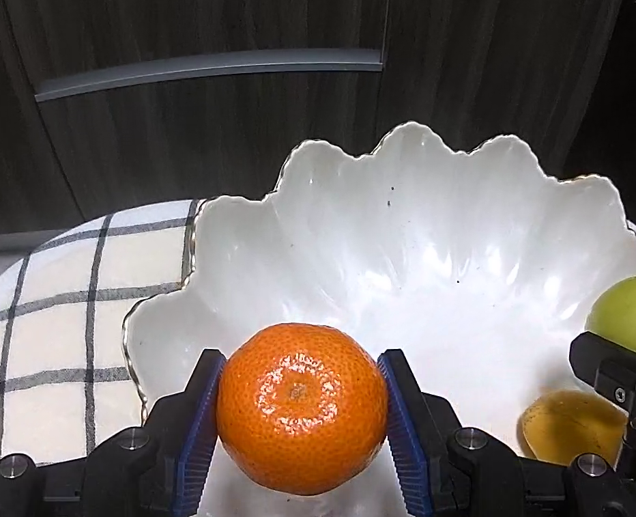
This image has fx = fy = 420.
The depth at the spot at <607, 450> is 13.4 cm.
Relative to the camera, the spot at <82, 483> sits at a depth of 5.8 cm.
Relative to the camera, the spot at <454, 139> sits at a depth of 72.4 cm.
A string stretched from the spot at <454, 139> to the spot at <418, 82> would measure 14.5 cm.
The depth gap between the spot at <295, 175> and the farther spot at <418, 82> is 42.3 cm.
